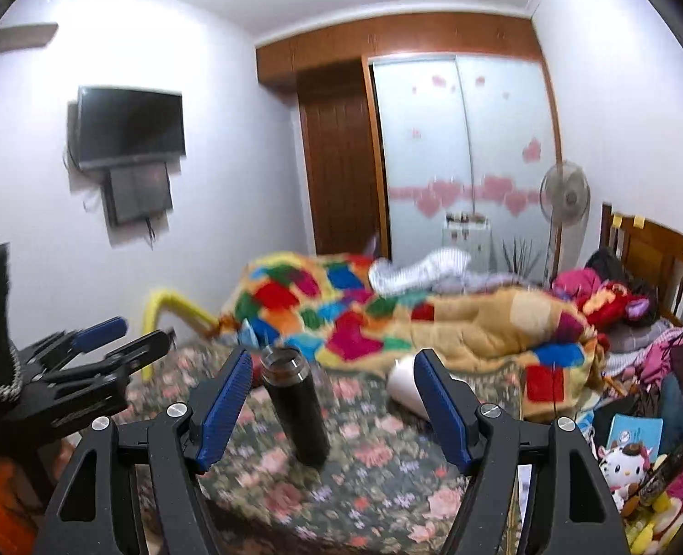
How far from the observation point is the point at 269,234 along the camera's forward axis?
8.196 ft

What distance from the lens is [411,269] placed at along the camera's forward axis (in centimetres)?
121.9

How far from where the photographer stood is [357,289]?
121.8 centimetres

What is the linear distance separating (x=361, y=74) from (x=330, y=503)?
2.954 m

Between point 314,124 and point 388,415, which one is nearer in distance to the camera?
point 388,415

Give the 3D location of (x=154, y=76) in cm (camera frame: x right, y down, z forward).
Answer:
(-110.4, -122.7, 108.9)

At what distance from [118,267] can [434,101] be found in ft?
7.815

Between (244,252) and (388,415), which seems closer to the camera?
(388,415)

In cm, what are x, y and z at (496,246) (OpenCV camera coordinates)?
(124.3, -24.9, 201.8)

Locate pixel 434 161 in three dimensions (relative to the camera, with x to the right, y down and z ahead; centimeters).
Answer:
(73.4, -90.7, 200.1)

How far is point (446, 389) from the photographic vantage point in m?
0.085

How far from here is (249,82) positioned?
1.987 meters

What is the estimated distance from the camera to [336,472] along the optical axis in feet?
1.177

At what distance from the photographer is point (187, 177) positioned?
152.5cm

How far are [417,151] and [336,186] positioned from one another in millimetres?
1106

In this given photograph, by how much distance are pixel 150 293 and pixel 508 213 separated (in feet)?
8.227

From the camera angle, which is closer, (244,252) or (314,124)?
(244,252)

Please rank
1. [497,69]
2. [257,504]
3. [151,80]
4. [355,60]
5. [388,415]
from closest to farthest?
1. [257,504]
2. [388,415]
3. [151,80]
4. [497,69]
5. [355,60]

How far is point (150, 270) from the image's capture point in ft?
4.283

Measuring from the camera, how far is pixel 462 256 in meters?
1.191

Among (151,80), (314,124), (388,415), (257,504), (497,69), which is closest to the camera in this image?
(257,504)

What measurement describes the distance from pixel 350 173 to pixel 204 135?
158.8 centimetres

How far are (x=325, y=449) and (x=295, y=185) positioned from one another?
2.880 metres
